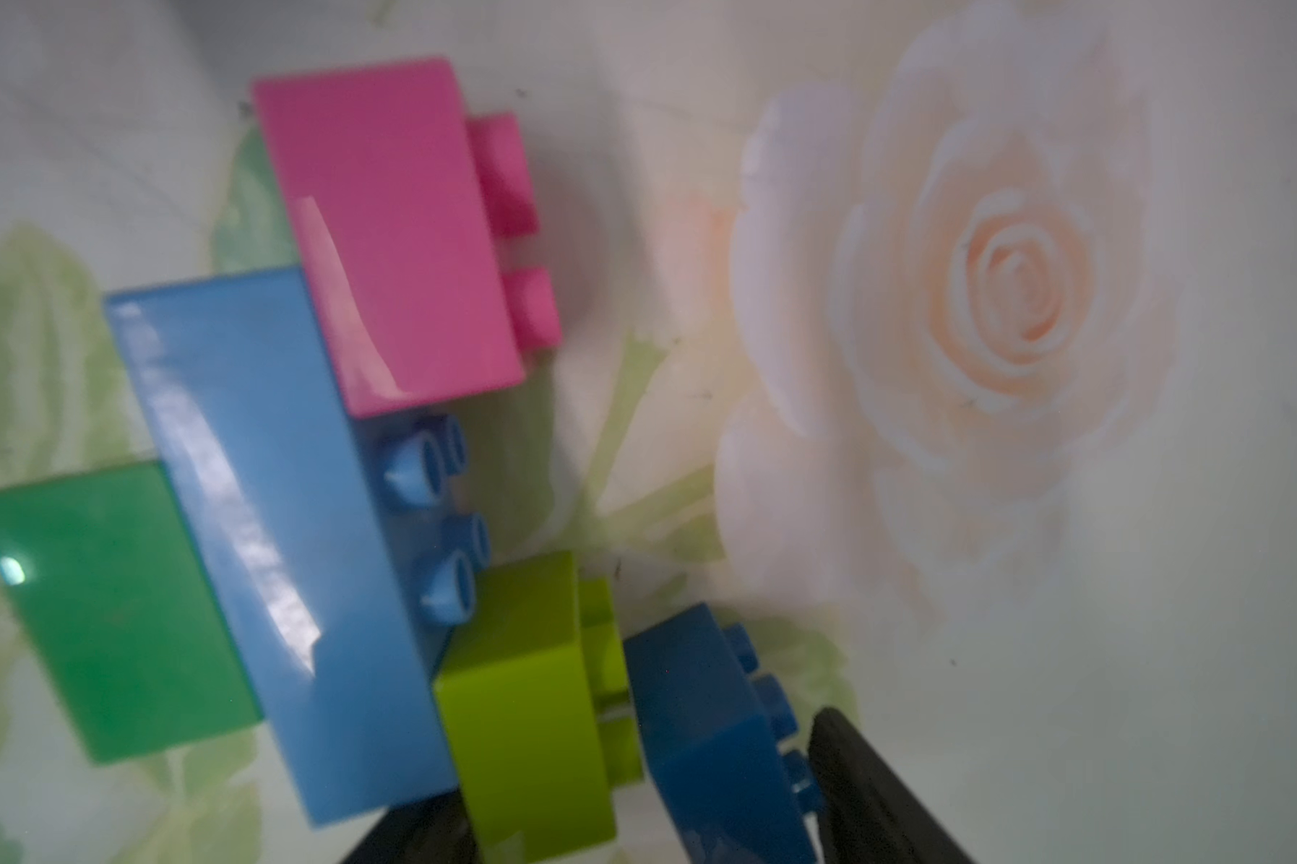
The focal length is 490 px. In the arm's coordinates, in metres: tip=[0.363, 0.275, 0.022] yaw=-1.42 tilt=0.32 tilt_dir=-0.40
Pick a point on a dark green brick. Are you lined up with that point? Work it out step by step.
Dark green brick: pixel (109, 606)
Spot straight below the gripper: (656, 727)
Gap right in the image ≈ -0.075 m
Gap up in the image ≈ 0.037 m
Image right, in the arm's axes = (cos(yaw), sin(yaw)) = (cos(-1.42), sin(-1.42)) = (0.150, -0.989)
Image up, in the arm's axes = (-sin(yaw), cos(yaw)) = (0.989, 0.150)
Move = gap right * image right + gap up * image up = -0.075 * (0.150, -0.989) + 0.037 * (0.989, 0.150) = (0.025, 0.080) m
Target = tip + move = (0.363, 0.275) + (0.025, 0.080) = (0.388, 0.355) m
Distance to move = sqrt(0.025^2 + 0.080^2) = 0.084 m
Lined up (within 0.02 m)? 0.084 >= 0.02, so no
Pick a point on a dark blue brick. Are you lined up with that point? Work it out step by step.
Dark blue brick: pixel (717, 741)
Spot straight below the gripper: (656, 727)
Gap right in the image ≈ 0.005 m
Gap up in the image ≈ 0.015 m, after correcting for the viewing angle (in raw pixels, the point is below the landing spot)
Image right, in the arm's axes = (cos(yaw), sin(yaw)) = (cos(-1.42), sin(-1.42)) = (0.150, -0.989)
Image up, in the arm's axes = (-sin(yaw), cos(yaw)) = (0.989, 0.150)
Move = gap right * image right + gap up * image up = 0.005 * (0.150, -0.989) + 0.015 * (0.989, 0.150) = (0.016, -0.003) m
Target = tip + move = (0.363, 0.275) + (0.016, -0.003) = (0.379, 0.272) m
Distance to move = sqrt(0.016^2 + (-0.003)^2) = 0.016 m
Lined up (within 0.02 m)? 0.016 < 0.02, so yes
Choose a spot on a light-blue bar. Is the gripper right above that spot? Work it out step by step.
Light-blue bar: pixel (272, 523)
Spot straight below the gripper: (656, 727)
Gap right in the image ≈ -0.051 m
Gap up in the image ≈ 0.048 m
Image right, in the arm's axes = (cos(yaw), sin(yaw)) = (cos(-1.42), sin(-1.42)) = (0.150, -0.989)
Image up, in the arm's axes = (-sin(yaw), cos(yaw)) = (0.989, 0.150)
Move = gap right * image right + gap up * image up = -0.051 * (0.150, -0.989) + 0.048 * (0.989, 0.150) = (0.040, 0.058) m
Target = tip + move = (0.363, 0.275) + (0.040, 0.058) = (0.403, 0.333) m
Distance to move = sqrt(0.040^2 + 0.058^2) = 0.070 m
Lined up (within 0.02 m)? 0.070 >= 0.02, so no
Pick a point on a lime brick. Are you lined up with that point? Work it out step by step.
Lime brick: pixel (529, 703)
Spot straight below the gripper: (656, 727)
Gap right in the image ≈ -0.021 m
Gap up in the image ≈ 0.026 m
Image right, in the arm's axes = (cos(yaw), sin(yaw)) = (cos(-1.42), sin(-1.42)) = (0.150, -0.989)
Image up, in the arm's axes = (-sin(yaw), cos(yaw)) = (0.989, 0.150)
Move = gap right * image right + gap up * image up = -0.021 * (0.150, -0.989) + 0.026 * (0.989, 0.150) = (0.023, 0.025) m
Target = tip + move = (0.363, 0.275) + (0.023, 0.025) = (0.386, 0.300) m
Distance to move = sqrt(0.023^2 + 0.025^2) = 0.034 m
Lined up (within 0.02 m)? 0.034 >= 0.02, so no
